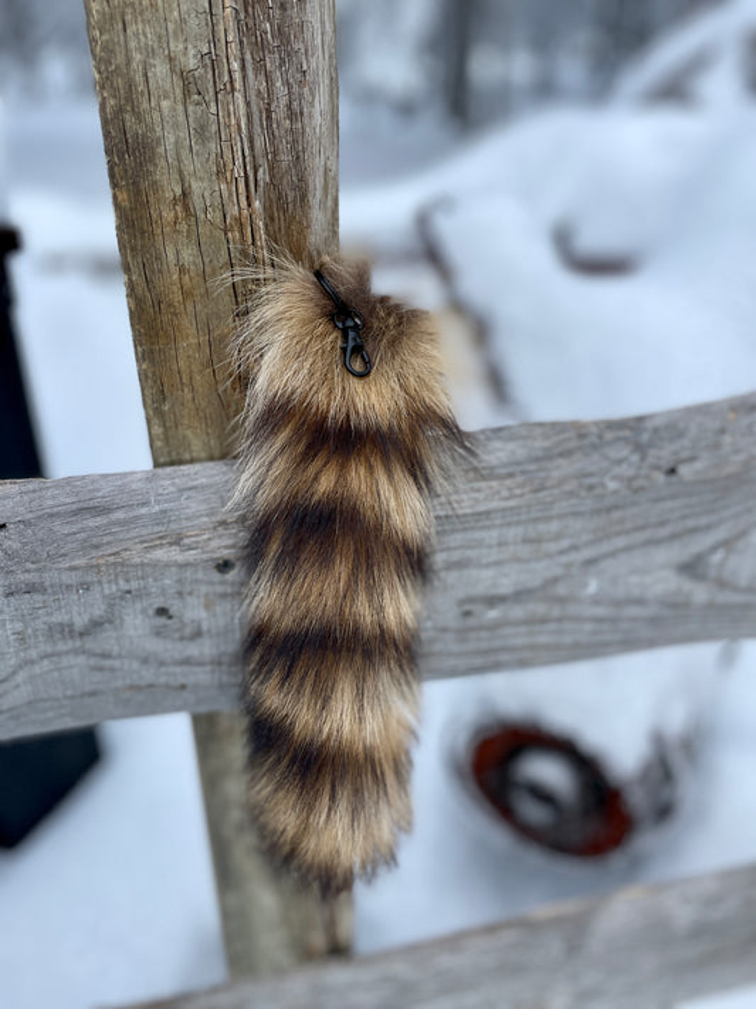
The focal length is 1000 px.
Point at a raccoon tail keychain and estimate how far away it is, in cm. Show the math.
Location: (336, 561)
Edges: (328, 893), (341, 263)
Size in the image = sqrt((341 - 328)^2 + (893 - 263)^2) = 630 px
Real size: about 23.7 cm
Depth = focal length * real size / size in the image = 1000 * 23.7 / 630 = 37.6 cm
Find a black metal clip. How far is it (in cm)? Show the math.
Location: (348, 329)
Edges: (318, 270), (365, 378)
Size in the image = sqrt((365 - 318)^2 + (378 - 270)^2) = 118 px
Real size: about 4.3 cm
Depth = focal length * real size / size in the image = 1000 * 4.3 / 118 = 36.4 cm
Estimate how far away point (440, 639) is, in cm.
45.1
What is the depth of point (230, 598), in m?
0.414
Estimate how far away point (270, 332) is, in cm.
36.9
